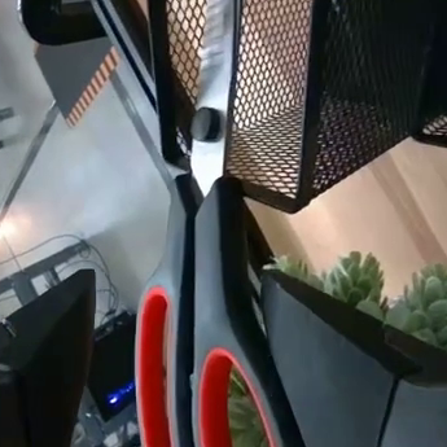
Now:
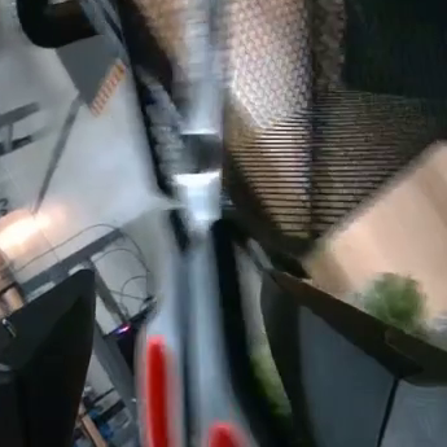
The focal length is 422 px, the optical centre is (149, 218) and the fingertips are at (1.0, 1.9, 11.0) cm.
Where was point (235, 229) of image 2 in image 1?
[239, 188]
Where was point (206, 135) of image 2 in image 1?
[218, 110]
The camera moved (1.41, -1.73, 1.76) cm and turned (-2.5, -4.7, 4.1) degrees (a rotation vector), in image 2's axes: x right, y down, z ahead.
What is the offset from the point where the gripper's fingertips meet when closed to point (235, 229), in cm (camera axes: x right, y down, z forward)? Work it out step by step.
Match in image 1: (239, 188)
Lens distortion: small
With the camera's turn undone = (239, 188) rotated by (2.5, 4.7, -4.1) degrees = (273, 161)
Disparity in y = 161 - 229 = -68 px
Pixels from centre = 161 - 218 = -57 px
Depth = (focal length * move down - pixels from centre * move ahead) / disparity = (422 * (-1.73) - (-57) * 1.76) / (-68) = (-730.06 - (-100.32)) / (-68) = -629.74 / (-68) = 9.3 cm
Right of the camera = (x - centre x) * depth / focal length = (235 - 149) * 9.3 / 422 = 1.9 cm
Down from the camera = (y - centre y) * depth / focal length = (229 - 218) * 9.3 / 422 = 0.2 cm
Offset = (right, down, depth) - fingertips = (1.9, 0.2, 9.3) - (1.0, 1.9, 11.0) = (0.9, -1.7, -1.7) cm
Between the fingers? no
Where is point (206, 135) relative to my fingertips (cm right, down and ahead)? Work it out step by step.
Match in image 1: (218, 110)
Lens distortion: small
With the camera's turn undone = (218, 110) rotated by (2.5, 4.7, -4.1) degrees = (246, 82)
Disparity in y = 82 - 135 = -53 px
Pixels from centre = 82 - 218 = -136 px
Depth = (focal length * move down - pixels from centre * move ahead) / disparity = (422 * (-1.73) - (-136) * 1.76) / (-53) = (-730.06 - (-239.36)) / (-53) = -490.7 / (-53) = 9.3 cm
Right of the camera = (x - centre x) * depth / focal length = (206 - 149) * 9.3 / 422 = 1.3 cm
Down from the camera = (y - centre y) * depth / focal length = (135 - 218) * 9.3 / 422 = -1.8 cm
Offset = (right, down, depth) - fingertips = (1.3, -1.8, 9.3) - (1.0, 1.9, 11.0) = (0.3, -3.7, -1.7) cm
Between the fingers? no
